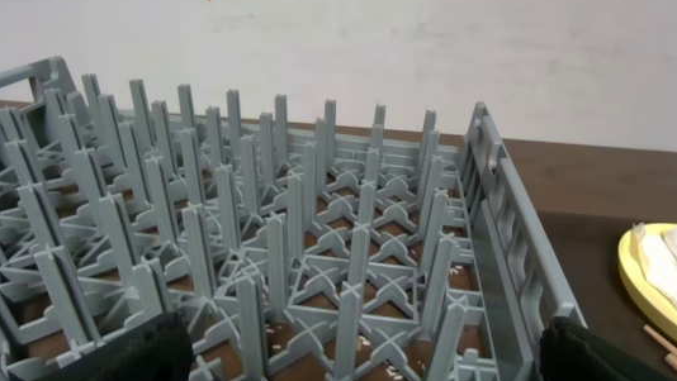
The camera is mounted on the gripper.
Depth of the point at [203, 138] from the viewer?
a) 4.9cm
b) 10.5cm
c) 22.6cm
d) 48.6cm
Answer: d
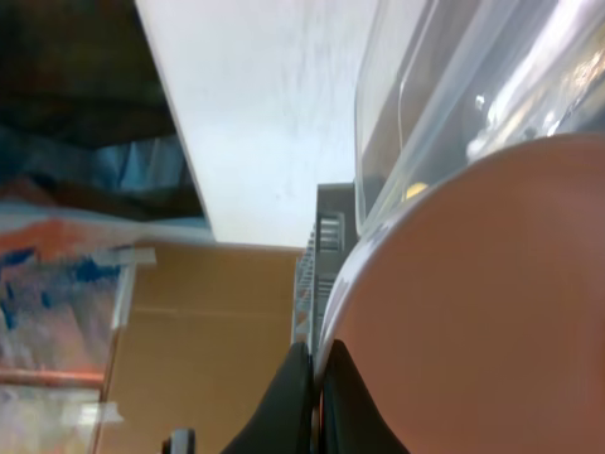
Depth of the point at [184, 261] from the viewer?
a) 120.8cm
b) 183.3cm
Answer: a
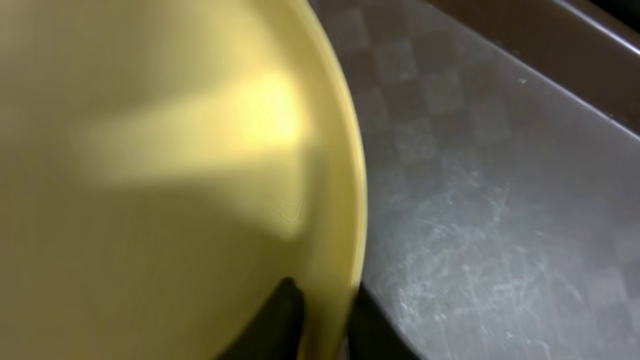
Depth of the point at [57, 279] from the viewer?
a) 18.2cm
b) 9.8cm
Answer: b
